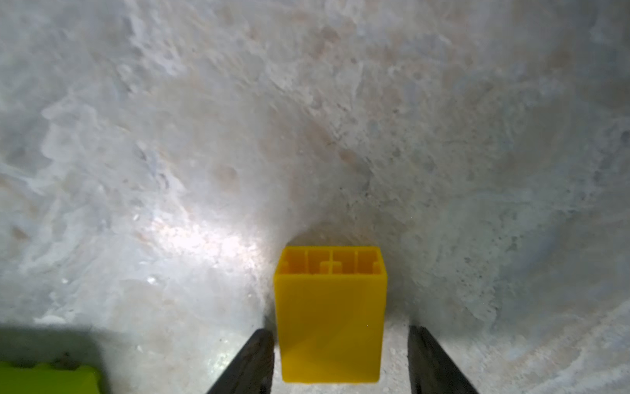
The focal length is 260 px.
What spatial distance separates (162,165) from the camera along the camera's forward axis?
7.8 cm

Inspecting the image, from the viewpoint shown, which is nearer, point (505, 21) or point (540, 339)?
point (505, 21)

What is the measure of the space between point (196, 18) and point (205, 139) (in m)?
0.027

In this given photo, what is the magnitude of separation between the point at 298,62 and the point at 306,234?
1.82 inches

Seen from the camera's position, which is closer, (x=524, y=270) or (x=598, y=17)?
(x=598, y=17)

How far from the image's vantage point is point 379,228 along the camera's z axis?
0.081m

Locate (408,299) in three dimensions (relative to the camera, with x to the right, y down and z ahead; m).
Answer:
(0.034, 0.034, 0.090)

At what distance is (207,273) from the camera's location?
0.295 feet

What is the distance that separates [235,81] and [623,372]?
0.181 metres

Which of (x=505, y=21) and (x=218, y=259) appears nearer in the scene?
(x=505, y=21)

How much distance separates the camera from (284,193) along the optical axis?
0.259 ft

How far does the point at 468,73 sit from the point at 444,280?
0.061 m

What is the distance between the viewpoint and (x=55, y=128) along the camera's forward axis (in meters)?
0.076

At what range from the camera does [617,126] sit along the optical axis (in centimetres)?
6.7

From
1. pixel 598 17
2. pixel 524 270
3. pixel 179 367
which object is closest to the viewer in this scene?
pixel 598 17

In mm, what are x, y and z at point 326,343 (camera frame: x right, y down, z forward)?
(4, 42, 82)

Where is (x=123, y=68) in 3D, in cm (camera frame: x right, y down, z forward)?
(-4.8, -3.0, 7.0)

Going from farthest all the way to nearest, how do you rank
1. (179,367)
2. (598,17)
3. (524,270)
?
(179,367), (524,270), (598,17)

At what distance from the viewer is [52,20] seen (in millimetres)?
67

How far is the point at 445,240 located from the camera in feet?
0.268

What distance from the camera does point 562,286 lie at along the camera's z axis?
86 millimetres

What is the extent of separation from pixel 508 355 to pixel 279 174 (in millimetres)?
110

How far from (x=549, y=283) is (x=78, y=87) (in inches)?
6.07
